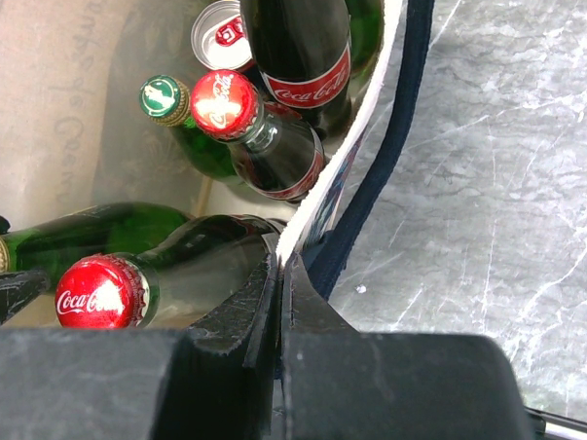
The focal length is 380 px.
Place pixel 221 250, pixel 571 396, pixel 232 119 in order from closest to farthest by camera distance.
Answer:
1. pixel 232 119
2. pixel 221 250
3. pixel 571 396

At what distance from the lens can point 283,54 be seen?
203 millimetres

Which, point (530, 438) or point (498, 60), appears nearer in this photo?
point (530, 438)

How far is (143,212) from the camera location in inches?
9.90

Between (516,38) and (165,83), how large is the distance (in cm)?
33.8

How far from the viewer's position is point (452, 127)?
0.370 metres

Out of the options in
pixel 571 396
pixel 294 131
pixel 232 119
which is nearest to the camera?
pixel 232 119

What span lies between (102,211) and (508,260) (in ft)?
1.139

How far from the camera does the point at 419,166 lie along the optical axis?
374 millimetres

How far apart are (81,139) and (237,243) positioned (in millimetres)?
128

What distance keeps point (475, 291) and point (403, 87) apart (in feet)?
0.689

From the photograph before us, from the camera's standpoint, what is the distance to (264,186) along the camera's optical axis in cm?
24.1

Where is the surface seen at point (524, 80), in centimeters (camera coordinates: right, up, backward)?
(22.2, 13.4, -36.1)

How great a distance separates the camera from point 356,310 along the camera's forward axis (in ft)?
1.253

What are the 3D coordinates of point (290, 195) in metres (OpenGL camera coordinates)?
(-0.002, 0.017, -0.264)

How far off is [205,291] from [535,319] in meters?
0.334

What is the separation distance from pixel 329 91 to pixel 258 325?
0.199 m

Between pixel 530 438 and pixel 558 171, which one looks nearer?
pixel 530 438

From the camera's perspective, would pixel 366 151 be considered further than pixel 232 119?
Yes

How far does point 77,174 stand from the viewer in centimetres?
23.8

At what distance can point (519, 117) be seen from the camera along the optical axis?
36.1 cm

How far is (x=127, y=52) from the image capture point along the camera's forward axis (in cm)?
26.6

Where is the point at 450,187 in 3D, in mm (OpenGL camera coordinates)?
(152, 32, -370)
